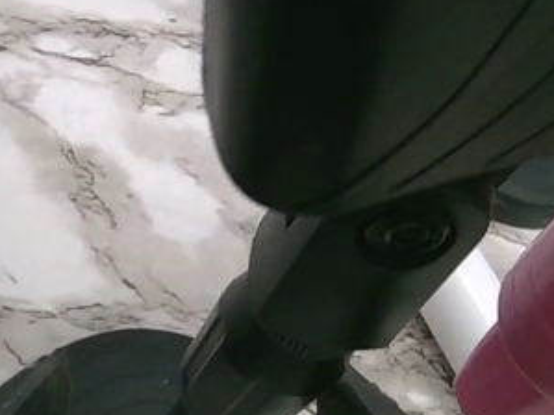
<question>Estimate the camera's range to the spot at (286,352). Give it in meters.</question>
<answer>0.107 meters</answer>
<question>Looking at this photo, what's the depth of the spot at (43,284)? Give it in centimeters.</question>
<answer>25.7 centimeters</answer>
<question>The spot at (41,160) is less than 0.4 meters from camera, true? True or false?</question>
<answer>true</answer>
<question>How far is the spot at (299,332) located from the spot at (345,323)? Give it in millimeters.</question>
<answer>7 millimeters</answer>
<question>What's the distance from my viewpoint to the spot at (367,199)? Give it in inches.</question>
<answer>2.5 inches</answer>
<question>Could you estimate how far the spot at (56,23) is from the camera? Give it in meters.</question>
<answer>0.325 meters</answer>
